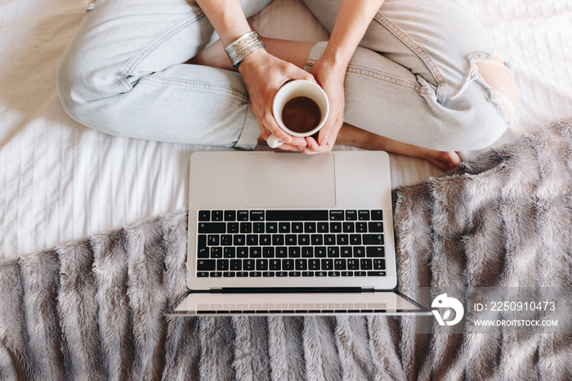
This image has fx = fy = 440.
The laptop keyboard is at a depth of 655 millimetres.
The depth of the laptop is 656 millimetres.
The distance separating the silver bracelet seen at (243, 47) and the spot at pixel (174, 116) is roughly 142 millimetres.
